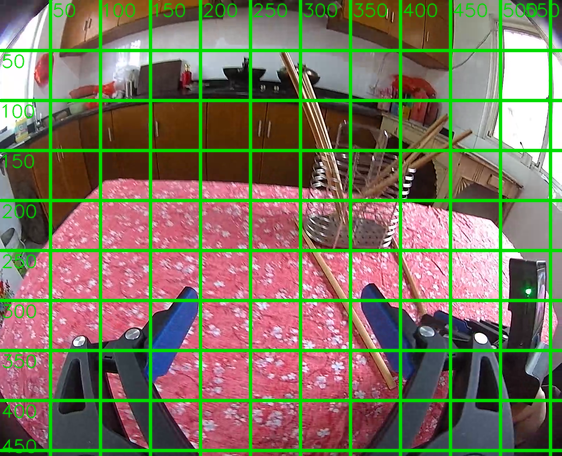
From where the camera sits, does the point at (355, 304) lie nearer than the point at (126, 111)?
yes

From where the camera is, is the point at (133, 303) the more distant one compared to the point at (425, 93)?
no

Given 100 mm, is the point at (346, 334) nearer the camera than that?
no

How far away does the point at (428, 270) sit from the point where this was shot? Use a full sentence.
Seen from the camera, the point at (428, 270) lies at a depth of 270 mm.

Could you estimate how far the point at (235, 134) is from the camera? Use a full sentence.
The depth of the point at (235, 134) is 1233 mm.

